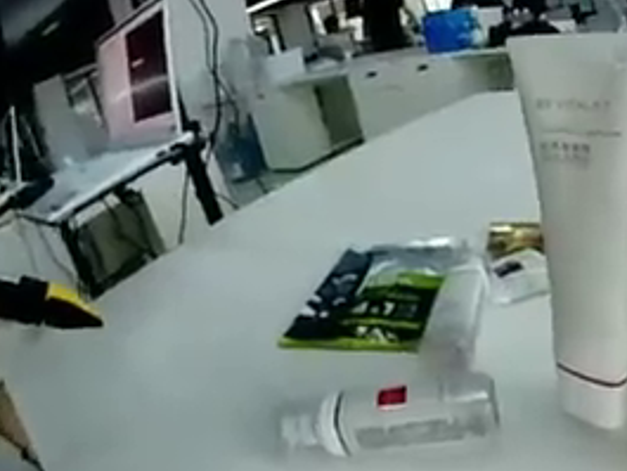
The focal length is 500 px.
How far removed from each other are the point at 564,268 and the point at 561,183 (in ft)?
0.128

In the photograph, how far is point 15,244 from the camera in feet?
5.372

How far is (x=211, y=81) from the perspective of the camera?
4388 mm

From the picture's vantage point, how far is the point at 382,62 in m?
2.929

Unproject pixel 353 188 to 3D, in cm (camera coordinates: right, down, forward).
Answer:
(5.6, -6.8, 71.0)

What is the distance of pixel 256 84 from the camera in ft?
12.755

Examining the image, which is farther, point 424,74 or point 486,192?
point 424,74

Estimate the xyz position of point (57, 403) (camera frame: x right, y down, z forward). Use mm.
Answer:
(-252, 147, 418)

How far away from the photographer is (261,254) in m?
0.578

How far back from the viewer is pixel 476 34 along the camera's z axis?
2560mm

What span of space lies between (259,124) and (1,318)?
382.7cm

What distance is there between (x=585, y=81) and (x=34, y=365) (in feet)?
1.963

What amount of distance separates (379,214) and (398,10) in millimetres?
4489

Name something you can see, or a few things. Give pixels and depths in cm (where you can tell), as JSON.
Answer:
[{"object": "small clear bottle", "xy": [398, 420]}, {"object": "upright white tube", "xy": [578, 235], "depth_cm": 18.3}]

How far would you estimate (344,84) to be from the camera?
368.7 centimetres

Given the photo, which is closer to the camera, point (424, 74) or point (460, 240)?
point (460, 240)

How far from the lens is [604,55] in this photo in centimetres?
15.0

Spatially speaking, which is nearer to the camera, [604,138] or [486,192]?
[604,138]
